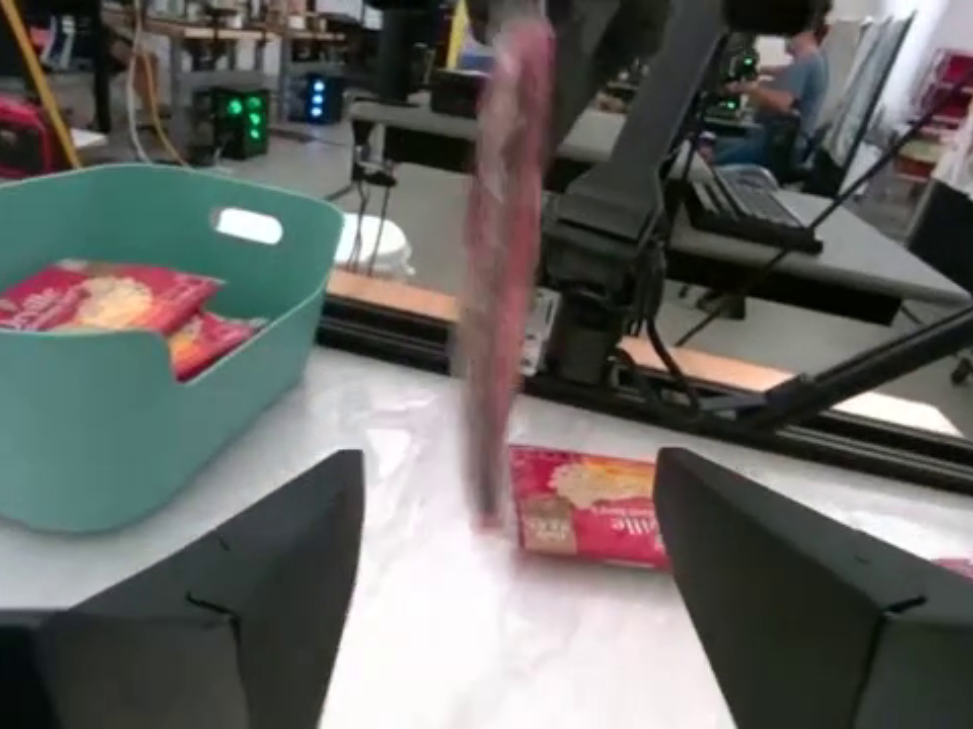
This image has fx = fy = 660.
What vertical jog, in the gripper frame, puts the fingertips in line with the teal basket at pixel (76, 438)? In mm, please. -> down 66 millimeters
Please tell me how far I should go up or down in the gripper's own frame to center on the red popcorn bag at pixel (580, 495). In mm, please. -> down 144 millimeters
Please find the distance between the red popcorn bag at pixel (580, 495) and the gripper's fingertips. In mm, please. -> approx. 287 millimeters
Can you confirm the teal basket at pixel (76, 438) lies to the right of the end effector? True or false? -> false
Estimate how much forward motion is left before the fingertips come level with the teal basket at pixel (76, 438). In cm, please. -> approx. 15.3 centimeters
